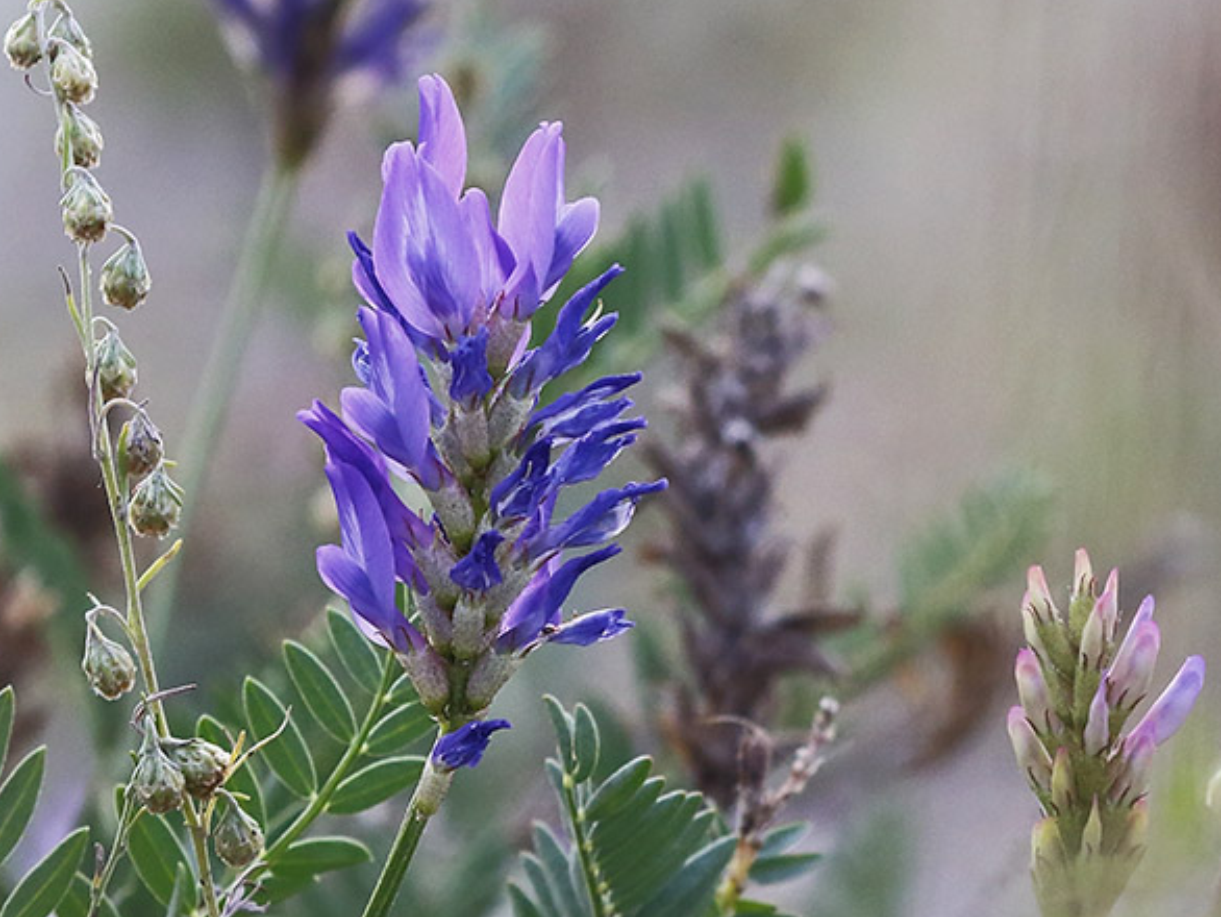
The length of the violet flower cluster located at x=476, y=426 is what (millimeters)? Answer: 45 millimeters
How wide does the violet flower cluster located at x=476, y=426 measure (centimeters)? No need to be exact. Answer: 2 centimeters
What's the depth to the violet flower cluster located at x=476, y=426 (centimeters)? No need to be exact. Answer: 21 centimeters
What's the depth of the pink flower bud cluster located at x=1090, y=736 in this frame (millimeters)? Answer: 206 millimeters
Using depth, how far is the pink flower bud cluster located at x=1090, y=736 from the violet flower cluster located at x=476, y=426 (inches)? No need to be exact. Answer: 2 inches
